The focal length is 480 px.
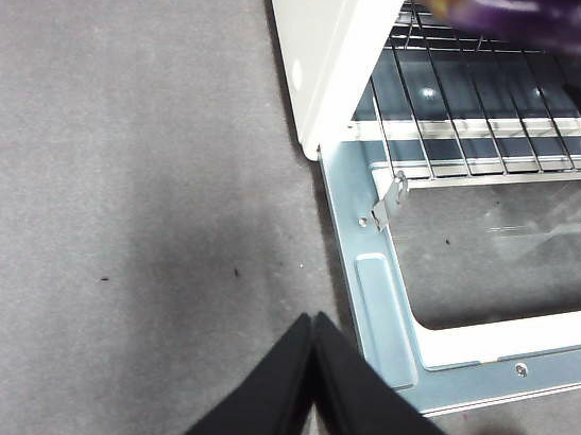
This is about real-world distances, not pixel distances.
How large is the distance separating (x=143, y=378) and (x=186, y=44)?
0.810 ft

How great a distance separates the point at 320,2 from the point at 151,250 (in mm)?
172

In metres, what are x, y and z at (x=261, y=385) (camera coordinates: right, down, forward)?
(-0.005, 0.030, 0.087)

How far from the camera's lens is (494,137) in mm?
332

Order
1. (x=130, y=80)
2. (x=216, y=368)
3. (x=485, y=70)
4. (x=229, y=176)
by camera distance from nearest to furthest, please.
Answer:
(x=216, y=368)
(x=229, y=176)
(x=130, y=80)
(x=485, y=70)

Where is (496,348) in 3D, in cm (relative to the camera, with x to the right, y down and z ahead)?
(11.1, 7.1, 25.7)

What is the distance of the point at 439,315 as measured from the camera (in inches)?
12.11

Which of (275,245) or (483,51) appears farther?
(483,51)

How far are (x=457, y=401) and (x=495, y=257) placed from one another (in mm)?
131

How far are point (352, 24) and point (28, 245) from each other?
21.6 cm

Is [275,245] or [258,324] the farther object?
[275,245]

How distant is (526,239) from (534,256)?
0.54 inches

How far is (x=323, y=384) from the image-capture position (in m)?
0.095

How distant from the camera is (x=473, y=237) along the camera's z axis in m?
0.340

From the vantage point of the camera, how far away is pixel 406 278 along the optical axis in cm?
31.6

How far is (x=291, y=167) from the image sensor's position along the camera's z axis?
341 mm

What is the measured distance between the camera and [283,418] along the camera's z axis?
82mm

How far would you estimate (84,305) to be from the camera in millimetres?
275

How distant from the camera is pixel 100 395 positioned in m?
0.256

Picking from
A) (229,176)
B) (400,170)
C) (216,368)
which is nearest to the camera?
(216,368)

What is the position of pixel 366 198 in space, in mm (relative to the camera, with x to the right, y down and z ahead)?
(46, -11, 290)

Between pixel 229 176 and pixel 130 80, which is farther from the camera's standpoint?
pixel 130 80

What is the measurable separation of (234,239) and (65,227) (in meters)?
0.098
